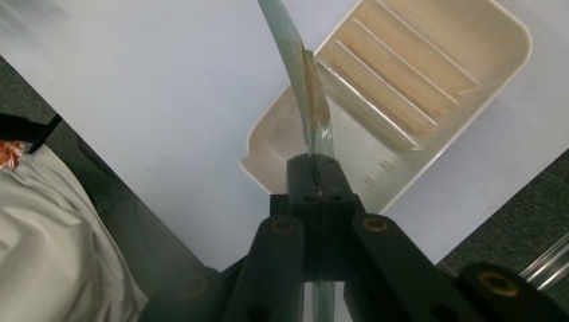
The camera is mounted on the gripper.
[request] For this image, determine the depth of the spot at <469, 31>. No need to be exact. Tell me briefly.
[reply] About 11 inches.
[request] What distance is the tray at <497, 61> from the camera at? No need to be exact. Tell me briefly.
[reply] Around 10 inches.
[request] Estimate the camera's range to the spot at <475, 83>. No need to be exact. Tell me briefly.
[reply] 10 inches or so.
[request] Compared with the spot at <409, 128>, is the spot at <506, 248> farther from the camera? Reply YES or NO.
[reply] YES
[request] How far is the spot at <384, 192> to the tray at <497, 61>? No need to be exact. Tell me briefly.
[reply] That's roughly 6 inches.
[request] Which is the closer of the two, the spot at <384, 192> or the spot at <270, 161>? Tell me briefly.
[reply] The spot at <384, 192> is nearer.
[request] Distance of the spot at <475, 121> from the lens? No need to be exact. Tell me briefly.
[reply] Depth: 12 inches.
